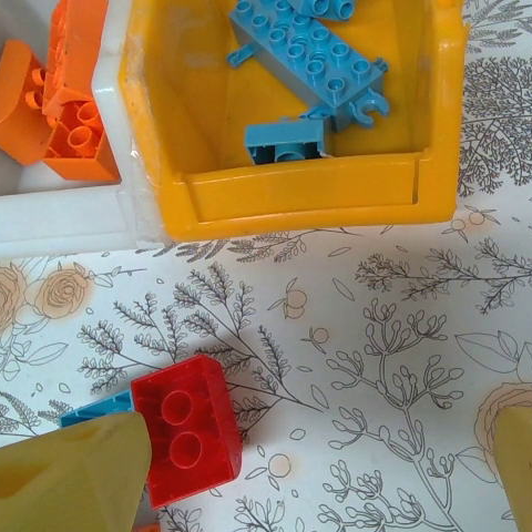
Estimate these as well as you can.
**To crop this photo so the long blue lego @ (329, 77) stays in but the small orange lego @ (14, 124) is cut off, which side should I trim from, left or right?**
left

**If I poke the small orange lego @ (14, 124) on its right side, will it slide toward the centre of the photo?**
no

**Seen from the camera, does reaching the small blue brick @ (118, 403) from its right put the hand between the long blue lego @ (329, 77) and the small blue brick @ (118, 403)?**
yes

